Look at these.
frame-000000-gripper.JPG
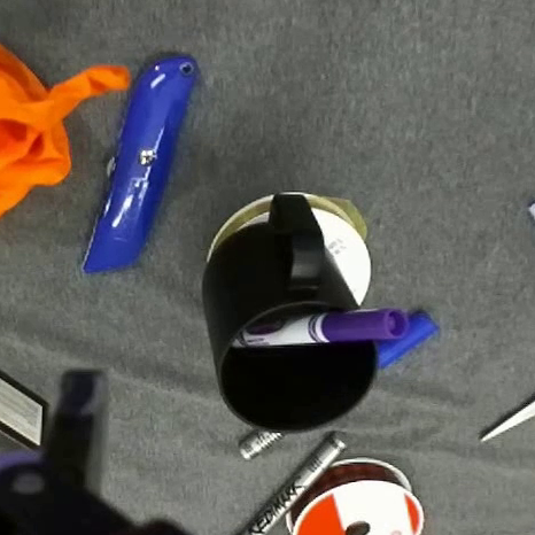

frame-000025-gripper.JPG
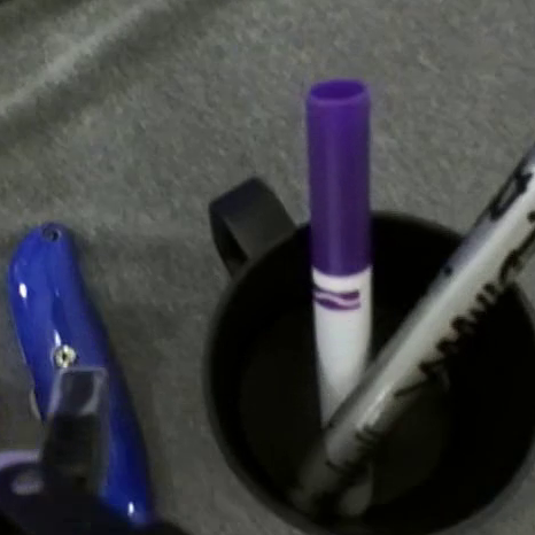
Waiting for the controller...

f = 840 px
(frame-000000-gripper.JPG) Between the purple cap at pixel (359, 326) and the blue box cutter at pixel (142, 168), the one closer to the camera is the purple cap.
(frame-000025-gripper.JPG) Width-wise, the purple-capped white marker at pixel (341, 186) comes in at 14mm.
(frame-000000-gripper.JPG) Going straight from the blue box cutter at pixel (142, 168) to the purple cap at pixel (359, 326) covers 167mm.
